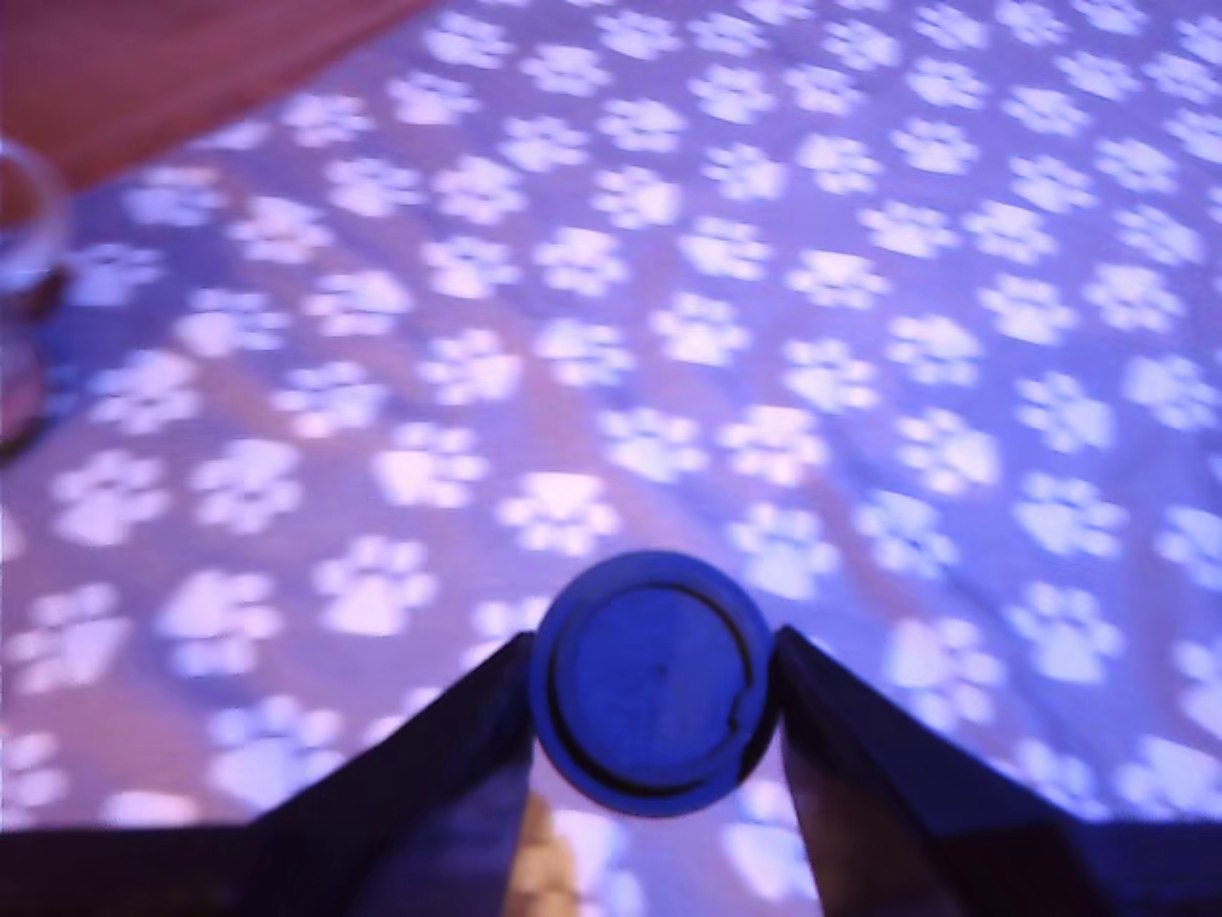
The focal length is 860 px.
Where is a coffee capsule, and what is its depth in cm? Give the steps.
Position in the image: (652, 682)
Edge pixels: (652, 551), (652, 816)
Size in the image = 816 - 551 = 265 px
Physical size ≈ 3.6 cm
Depth = focal length × physical size / size in the image = 860 × 3.6 / 265 = 11.7 cm
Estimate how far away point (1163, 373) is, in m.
0.313
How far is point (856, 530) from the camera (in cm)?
27.6
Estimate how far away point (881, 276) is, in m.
0.329
